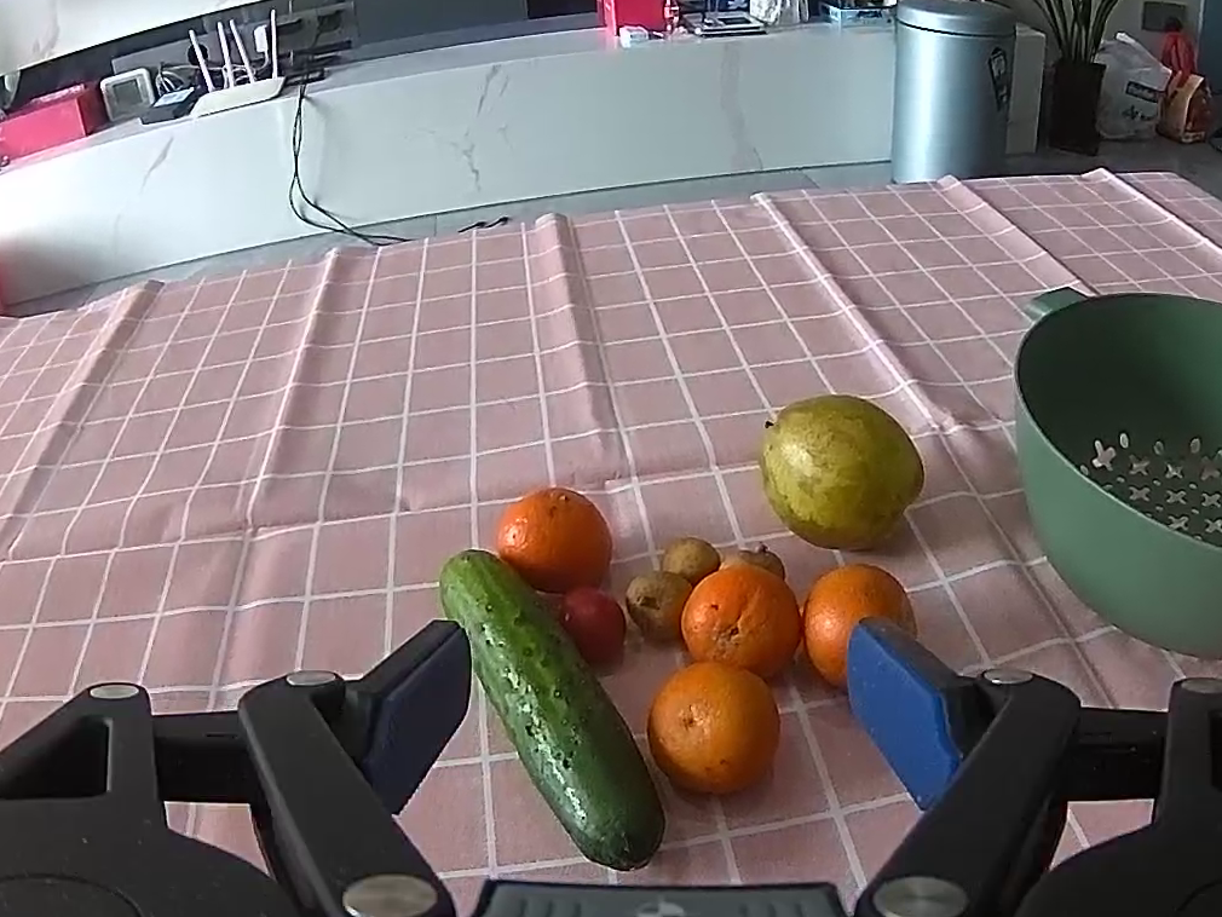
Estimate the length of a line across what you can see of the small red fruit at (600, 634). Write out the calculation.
Physical size: about 3.3 cm
Endpoints: (577, 588), (616, 664)
Size in pixels = sqrt((616 - 577)^2 + (664 - 588)^2) = 85 px
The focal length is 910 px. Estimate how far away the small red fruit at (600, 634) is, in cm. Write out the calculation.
Depth = focal length * physical size / size in pixels = 910 * 3.3 / 85 = 35.3 cm
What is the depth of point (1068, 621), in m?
0.341
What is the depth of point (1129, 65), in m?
2.000
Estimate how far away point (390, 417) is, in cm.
49.0
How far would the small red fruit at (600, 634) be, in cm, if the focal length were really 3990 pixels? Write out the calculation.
Depth = focal length * physical size / size in pixels = 3990 * 3.3 / 85 = 154.9 cm
